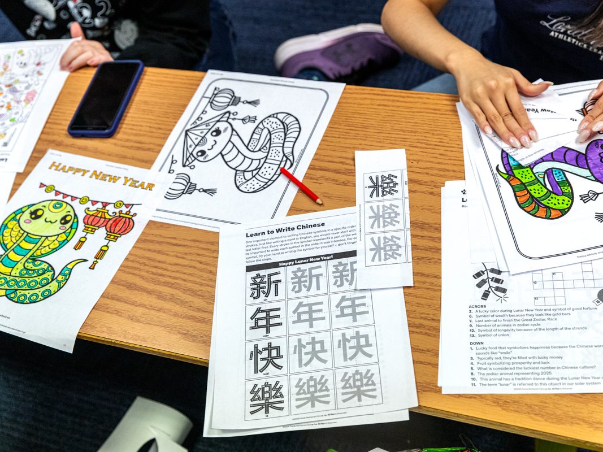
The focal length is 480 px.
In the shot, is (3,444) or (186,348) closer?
(186,348)

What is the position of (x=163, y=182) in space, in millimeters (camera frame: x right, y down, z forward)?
(-200, -63, 701)

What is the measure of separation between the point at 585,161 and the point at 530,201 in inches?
3.8

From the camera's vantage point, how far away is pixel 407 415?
19.6 inches

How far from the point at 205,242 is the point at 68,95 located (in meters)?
0.43

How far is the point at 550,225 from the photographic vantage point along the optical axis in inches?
22.1

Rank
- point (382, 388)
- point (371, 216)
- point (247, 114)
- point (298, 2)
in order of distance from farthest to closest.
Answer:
point (298, 2) → point (247, 114) → point (371, 216) → point (382, 388)

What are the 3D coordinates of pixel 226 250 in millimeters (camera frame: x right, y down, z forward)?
(-98, 31, 626)

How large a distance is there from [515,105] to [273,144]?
34 cm

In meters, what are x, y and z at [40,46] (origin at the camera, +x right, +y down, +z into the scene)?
(-0.49, -0.34, 0.90)

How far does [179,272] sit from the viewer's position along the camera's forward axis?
0.62m

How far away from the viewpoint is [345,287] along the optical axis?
1.87ft

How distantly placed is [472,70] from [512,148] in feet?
0.49

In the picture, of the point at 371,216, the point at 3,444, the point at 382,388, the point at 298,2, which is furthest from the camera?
the point at 298,2

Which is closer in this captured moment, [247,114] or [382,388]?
[382,388]

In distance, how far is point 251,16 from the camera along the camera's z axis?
1735mm

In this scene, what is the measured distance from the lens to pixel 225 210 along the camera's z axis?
658 mm

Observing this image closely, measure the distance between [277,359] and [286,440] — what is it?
1.75ft

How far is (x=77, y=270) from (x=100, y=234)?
0.19ft

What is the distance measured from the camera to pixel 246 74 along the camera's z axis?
80cm

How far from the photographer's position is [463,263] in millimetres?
563

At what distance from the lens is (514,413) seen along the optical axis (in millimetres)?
476

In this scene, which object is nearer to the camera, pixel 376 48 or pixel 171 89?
pixel 171 89
